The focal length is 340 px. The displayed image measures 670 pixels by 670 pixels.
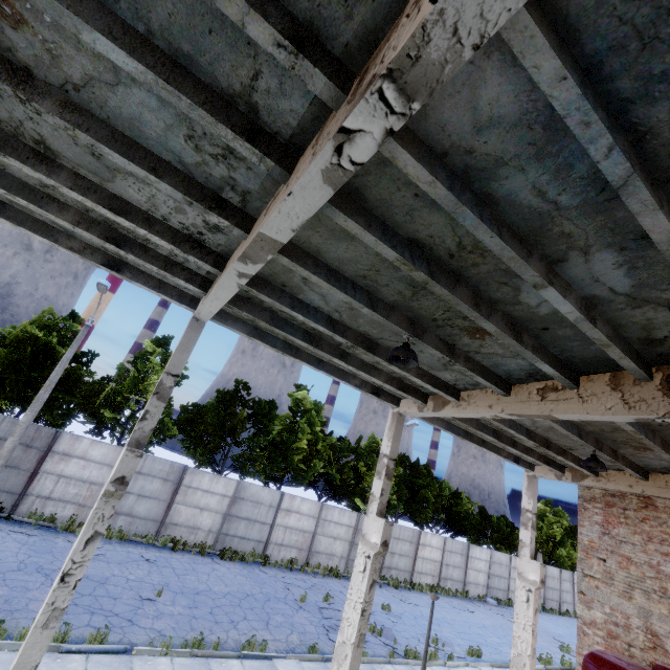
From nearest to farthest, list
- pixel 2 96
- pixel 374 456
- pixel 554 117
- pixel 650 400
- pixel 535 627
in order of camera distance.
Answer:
1. pixel 554 117
2. pixel 2 96
3. pixel 650 400
4. pixel 535 627
5. pixel 374 456

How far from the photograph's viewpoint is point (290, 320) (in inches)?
278

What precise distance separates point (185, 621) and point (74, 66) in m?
14.2

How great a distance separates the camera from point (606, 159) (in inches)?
102

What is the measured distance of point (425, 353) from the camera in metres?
6.84

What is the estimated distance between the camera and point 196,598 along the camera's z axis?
1251 centimetres

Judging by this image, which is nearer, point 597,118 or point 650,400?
point 597,118

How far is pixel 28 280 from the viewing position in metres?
68.4

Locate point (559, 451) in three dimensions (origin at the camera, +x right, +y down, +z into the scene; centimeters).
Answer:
(665, 346, 992)

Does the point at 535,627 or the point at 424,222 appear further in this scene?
the point at 535,627

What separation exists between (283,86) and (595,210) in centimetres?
319

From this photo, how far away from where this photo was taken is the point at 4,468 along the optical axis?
14484 millimetres

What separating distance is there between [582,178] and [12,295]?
9090cm

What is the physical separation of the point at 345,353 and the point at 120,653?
9502 millimetres

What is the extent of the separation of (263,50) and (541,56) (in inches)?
82.8

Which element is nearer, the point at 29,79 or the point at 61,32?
the point at 61,32

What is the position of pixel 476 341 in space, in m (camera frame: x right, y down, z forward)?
(2.53, 0.12, 5.96)

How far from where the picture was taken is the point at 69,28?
2729mm

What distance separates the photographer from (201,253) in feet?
17.6

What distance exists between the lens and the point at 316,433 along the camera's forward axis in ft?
81.6

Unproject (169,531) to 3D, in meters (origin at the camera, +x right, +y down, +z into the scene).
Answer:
(-8.54, 10.10, 17.23)

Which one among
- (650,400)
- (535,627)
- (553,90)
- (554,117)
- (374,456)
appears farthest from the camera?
(374,456)

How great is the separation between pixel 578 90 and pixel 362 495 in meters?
27.5
